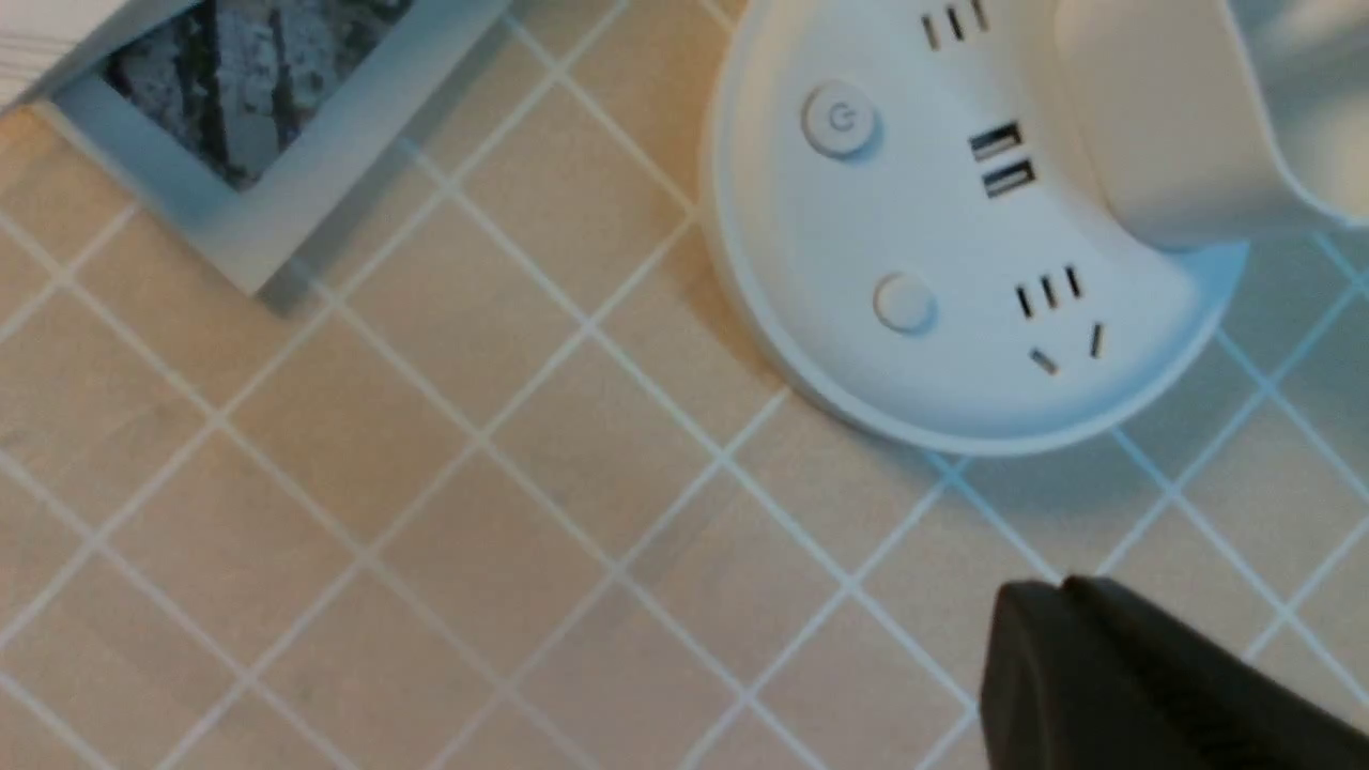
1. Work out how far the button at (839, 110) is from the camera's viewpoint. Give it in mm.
Somewhere near 218 millimeters.
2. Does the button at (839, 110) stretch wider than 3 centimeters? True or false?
false
